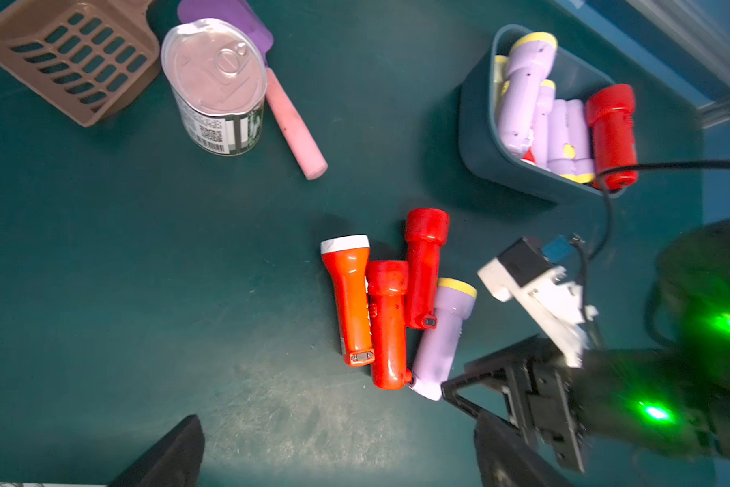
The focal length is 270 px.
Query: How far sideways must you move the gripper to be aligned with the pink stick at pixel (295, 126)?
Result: 1.7 in to the left, roughly.
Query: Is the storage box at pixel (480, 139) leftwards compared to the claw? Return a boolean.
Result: False
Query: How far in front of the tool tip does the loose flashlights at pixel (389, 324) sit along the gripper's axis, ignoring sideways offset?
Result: Roughly 5.9 in.
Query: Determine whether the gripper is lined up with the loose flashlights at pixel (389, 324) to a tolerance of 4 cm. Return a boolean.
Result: False
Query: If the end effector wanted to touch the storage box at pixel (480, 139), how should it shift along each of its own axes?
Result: Go 6.5 in to the right, 2.4 in up and 10.9 in forward.
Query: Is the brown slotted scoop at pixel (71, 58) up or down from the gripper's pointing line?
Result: Move up.
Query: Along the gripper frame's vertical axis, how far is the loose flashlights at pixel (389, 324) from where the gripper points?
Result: Go 3.4 in down.
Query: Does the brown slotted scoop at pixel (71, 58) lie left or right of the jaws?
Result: That's left.
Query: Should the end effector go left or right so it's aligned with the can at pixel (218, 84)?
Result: I'd say left.
